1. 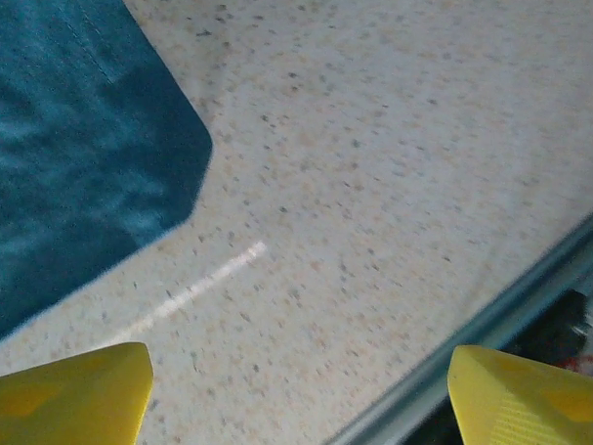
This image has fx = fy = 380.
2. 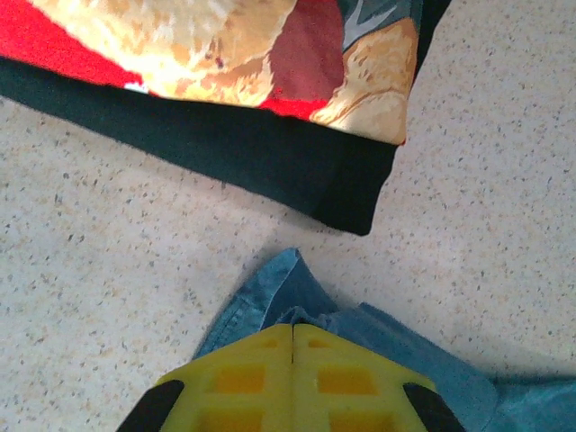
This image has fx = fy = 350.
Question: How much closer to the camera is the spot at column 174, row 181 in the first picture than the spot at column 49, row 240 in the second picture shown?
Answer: 76 mm.

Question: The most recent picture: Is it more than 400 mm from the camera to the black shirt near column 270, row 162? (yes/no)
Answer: No.

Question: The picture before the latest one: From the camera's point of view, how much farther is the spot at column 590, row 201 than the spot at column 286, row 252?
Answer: 116 mm.

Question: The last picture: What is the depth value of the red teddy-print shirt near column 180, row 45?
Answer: 131 mm.

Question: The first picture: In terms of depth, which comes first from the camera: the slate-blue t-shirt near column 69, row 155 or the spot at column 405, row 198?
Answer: The slate-blue t-shirt near column 69, row 155.

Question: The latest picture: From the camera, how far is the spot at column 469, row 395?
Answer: 252 mm.

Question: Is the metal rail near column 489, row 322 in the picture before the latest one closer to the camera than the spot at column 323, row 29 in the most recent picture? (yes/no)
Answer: No.

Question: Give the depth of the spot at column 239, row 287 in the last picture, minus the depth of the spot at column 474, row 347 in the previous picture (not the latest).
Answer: 152 mm.

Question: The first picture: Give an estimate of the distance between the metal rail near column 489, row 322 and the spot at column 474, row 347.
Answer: 221 mm.

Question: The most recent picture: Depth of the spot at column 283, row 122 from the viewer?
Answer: 176 mm.

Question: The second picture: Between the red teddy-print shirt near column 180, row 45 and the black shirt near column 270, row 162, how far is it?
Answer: 71 mm.

